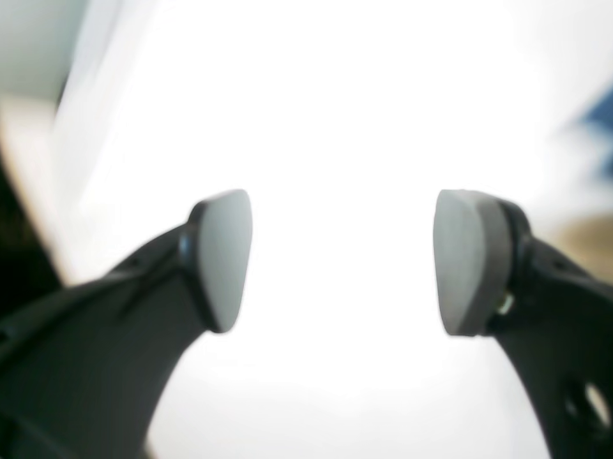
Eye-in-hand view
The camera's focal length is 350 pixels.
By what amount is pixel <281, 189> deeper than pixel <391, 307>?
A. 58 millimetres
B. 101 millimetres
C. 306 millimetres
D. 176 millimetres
A
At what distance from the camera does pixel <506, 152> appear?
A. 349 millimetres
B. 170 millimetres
B
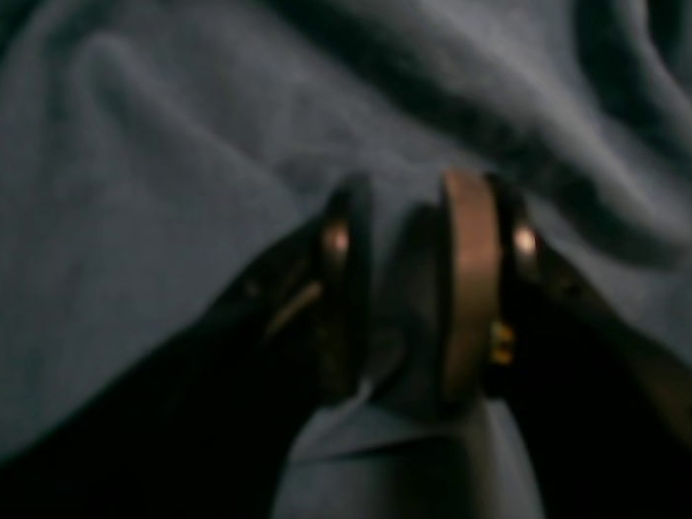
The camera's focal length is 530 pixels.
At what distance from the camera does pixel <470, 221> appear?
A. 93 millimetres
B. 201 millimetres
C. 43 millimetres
A
